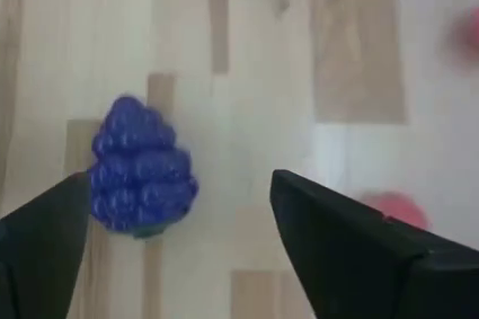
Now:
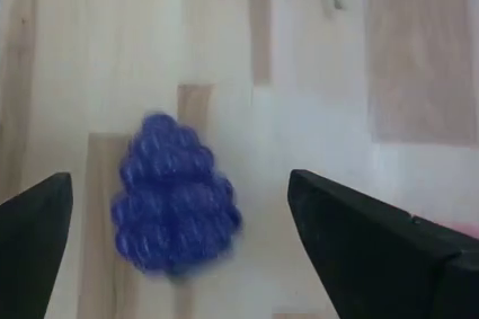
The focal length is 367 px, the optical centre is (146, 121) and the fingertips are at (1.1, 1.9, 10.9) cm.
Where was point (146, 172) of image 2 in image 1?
[115, 144]
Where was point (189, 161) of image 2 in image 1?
[153, 135]
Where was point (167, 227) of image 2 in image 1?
[133, 192]
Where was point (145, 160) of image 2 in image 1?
[115, 134]
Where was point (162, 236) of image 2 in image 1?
[129, 200]
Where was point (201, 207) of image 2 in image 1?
[162, 175]
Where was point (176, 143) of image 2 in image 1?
[141, 120]
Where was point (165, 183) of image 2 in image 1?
[131, 153]
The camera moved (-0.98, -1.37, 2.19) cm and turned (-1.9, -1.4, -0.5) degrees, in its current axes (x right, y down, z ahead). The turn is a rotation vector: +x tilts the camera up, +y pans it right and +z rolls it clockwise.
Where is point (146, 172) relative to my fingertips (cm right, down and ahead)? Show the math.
Same point in image 1: (115, 144)
Lens distortion: small
Without the rotation = (115, 144) rotated by (1.9, 1.4, 0.5) degrees = (124, 132)
Disparity in y = 132 - 172 = -40 px
Pixels from centre = 132 - 121 = 11 px
Depth = (focal length × move down - pixels from centre × move ahead) / disparity = (367 × (-1.37) - 11 × 2.19) / (-40) = (-502.79 - 24.09) / (-40) = -526.88 / (-40) = 13.2 cm
Right of the camera = (x - centre x) × depth / focal length = (146 - 146) × 13.2 / 367 = 0.0 cm
Down from the camera = (y - centre y) × depth / focal length = (172 - 121) × 13.2 / 367 = 1.8 cm
Offset = (right, down, depth) - fingertips = (0.0, 1.8, 13.2) - (1.1, 1.9, 10.9) = (-1.1, -0.1, 2.3) cm
Between the fingers? no
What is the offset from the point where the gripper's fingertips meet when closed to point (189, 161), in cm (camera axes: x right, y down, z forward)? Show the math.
Same point in image 1: (153, 135)
Lens distortion: small
Without the rotation = (153, 135) rotated by (1.9, 1.4, 0.5) degrees = (162, 123)
Disparity in y = 123 - 161 = -38 px
Pixels from centre = 123 - 121 = 2 px
Depth = (focal length × move down - pixels from centre × move ahead) / disparity = (367 × (-1.37) - 2 × 2.19) / (-38) = (-502.79 - 4.38) / (-38) = -507.17 / (-38) = 13.3 cm
Right of the camera = (x - centre x) × depth / focal length = (189 - 146) × 13.3 / 367 = 1.6 cm
Down from the camera = (y - centre y) × depth / focal length = (161 - 121) × 13.3 / 367 = 1.4 cm
Offset = (right, down, depth) - fingertips = (1.6, 1.4, 13.3) - (1.1, 1.9, 10.9) = (0.5, -0.5, 2.4) cm
Between the fingers? no
